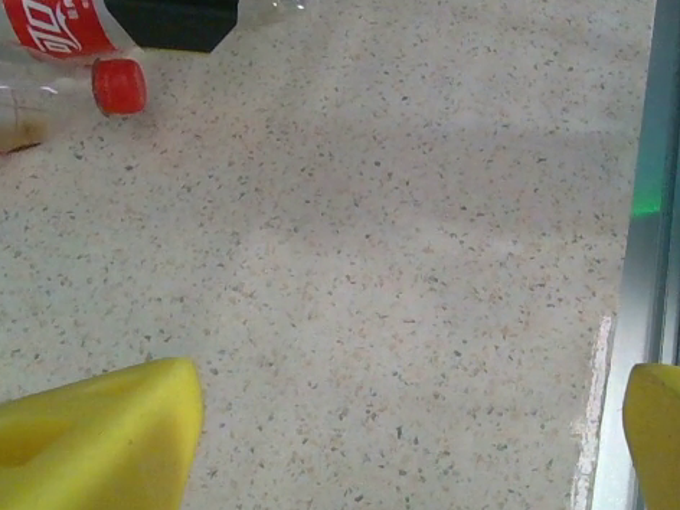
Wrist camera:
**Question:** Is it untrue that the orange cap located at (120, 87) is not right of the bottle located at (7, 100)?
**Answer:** yes

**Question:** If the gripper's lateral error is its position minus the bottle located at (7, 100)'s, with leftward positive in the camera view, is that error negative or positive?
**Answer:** negative

